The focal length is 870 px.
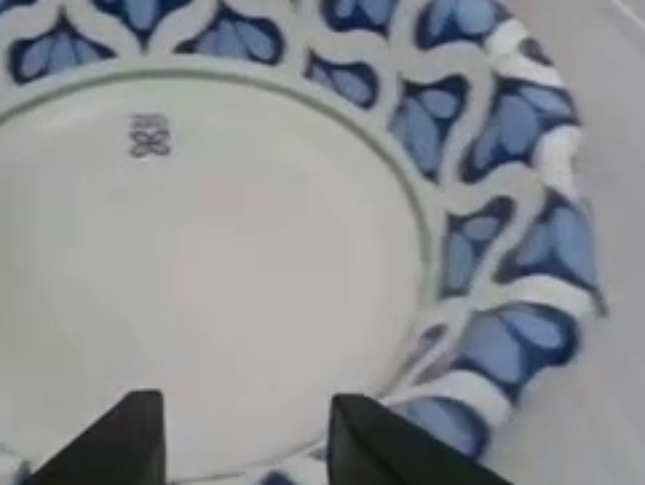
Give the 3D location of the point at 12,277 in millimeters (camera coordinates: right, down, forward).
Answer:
(-85, 9, 228)

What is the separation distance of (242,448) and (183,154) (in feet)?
0.302

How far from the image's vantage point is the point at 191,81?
0.848 feet

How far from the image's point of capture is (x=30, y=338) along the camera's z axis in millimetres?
218

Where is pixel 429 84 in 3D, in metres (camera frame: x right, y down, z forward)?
(0.025, -0.039, 0.227)

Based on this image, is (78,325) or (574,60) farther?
(574,60)

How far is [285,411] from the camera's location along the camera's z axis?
206 mm

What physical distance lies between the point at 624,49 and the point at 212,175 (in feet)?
0.529

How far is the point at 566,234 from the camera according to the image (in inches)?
6.83

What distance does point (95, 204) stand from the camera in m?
0.243

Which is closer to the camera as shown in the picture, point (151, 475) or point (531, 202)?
point (151, 475)

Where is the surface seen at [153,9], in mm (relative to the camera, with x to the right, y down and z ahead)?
(-49, -68, 251)

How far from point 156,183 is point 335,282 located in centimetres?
6.1

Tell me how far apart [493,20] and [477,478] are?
155mm

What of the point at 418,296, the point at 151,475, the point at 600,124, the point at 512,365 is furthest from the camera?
the point at 600,124

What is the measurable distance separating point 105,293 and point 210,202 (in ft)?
0.129

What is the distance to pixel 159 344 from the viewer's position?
0.222m

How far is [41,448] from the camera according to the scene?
19.9cm

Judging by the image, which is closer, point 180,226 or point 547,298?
point 547,298

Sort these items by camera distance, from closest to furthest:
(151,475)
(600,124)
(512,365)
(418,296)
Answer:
1. (151,475)
2. (512,365)
3. (418,296)
4. (600,124)

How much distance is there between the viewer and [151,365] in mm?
217

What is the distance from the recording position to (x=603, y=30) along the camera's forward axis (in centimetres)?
33.2
